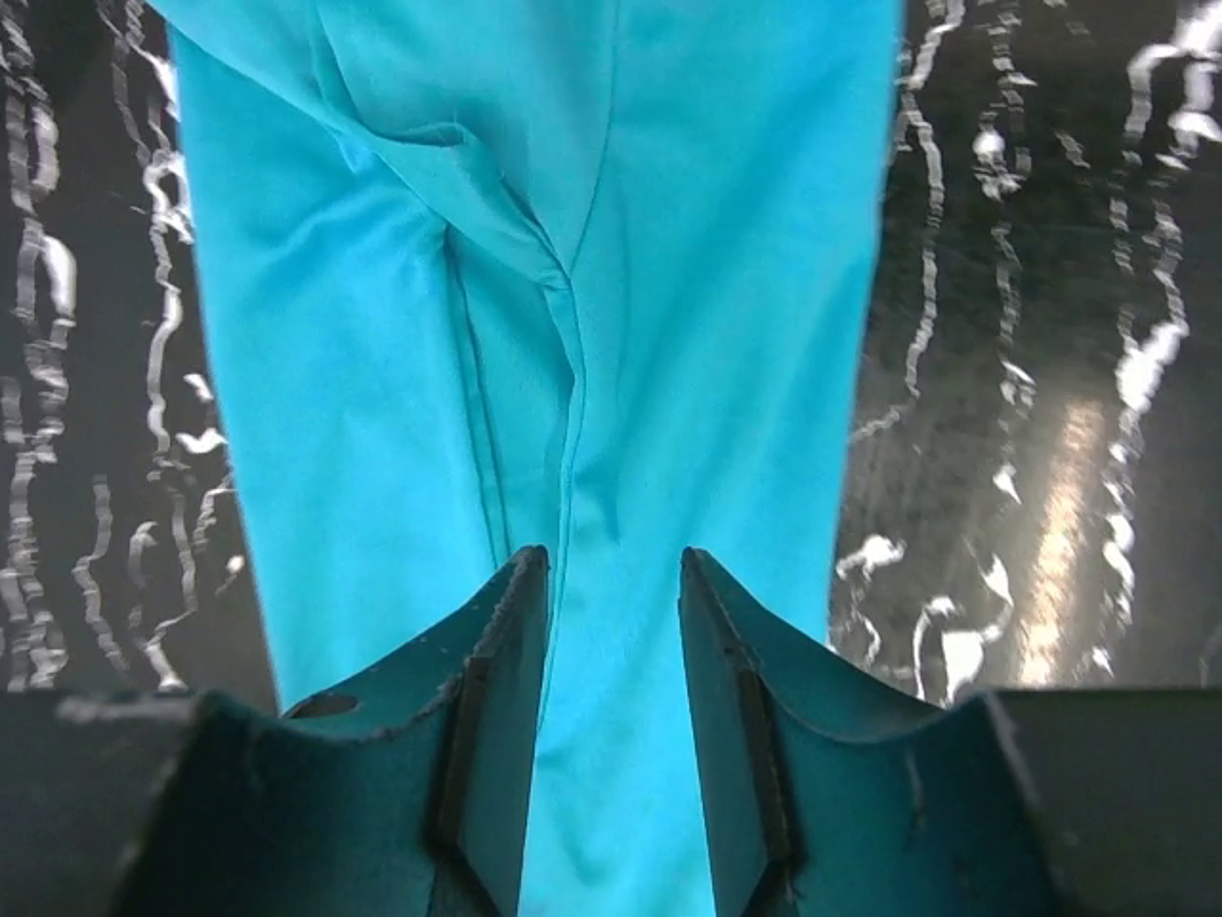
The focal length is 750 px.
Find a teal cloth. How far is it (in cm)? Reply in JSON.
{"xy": [537, 253], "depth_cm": 22.4}
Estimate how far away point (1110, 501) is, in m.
0.241
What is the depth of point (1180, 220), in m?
0.220
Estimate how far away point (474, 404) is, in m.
0.249
